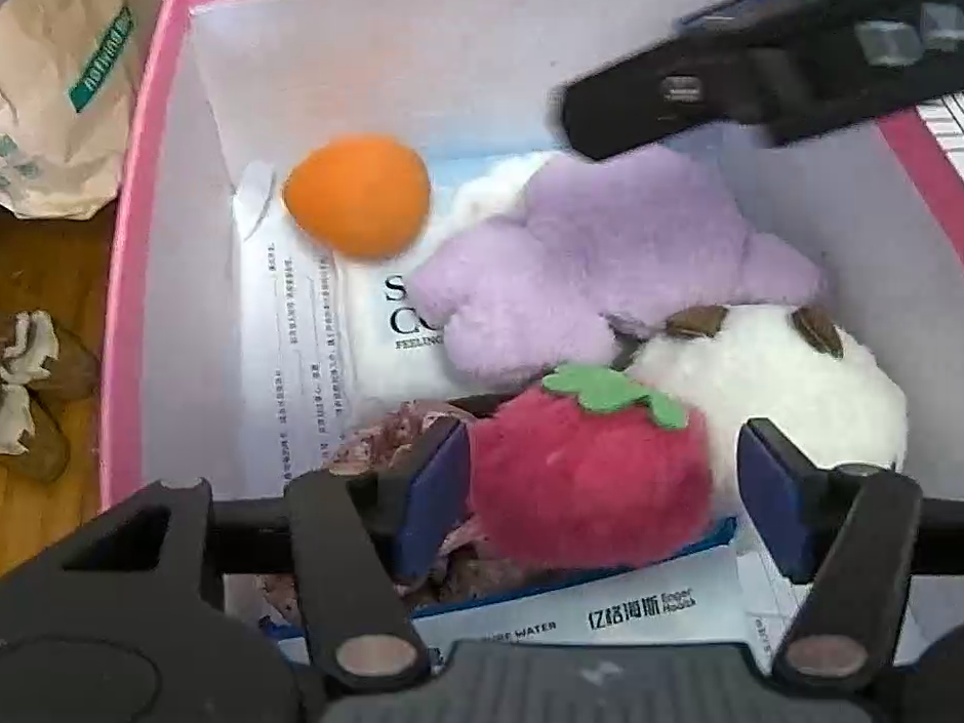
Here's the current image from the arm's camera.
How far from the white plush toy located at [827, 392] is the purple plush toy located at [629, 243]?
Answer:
7.2 centimetres
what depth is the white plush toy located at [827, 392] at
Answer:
18.7 centimetres
